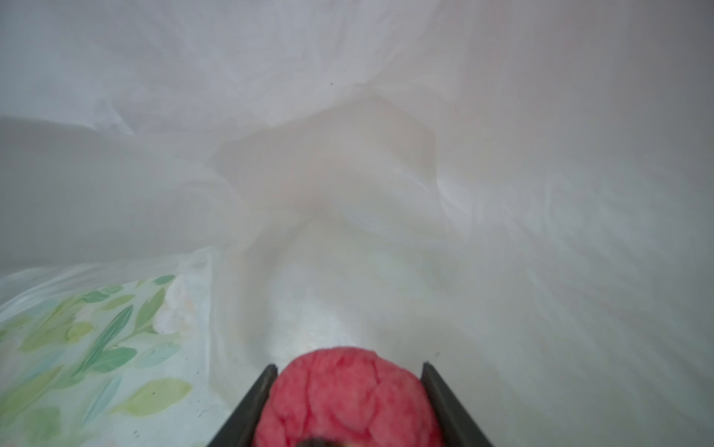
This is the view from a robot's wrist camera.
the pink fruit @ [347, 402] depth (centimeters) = 6.6
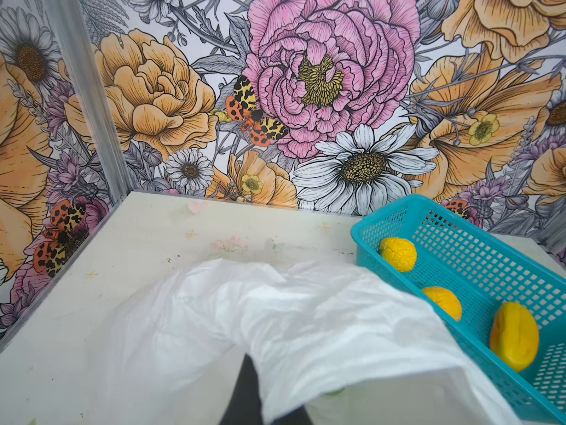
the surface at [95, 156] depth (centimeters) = 53.7
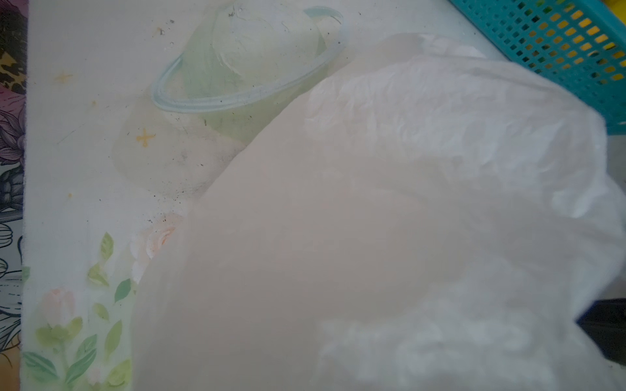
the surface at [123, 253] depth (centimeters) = 27.6
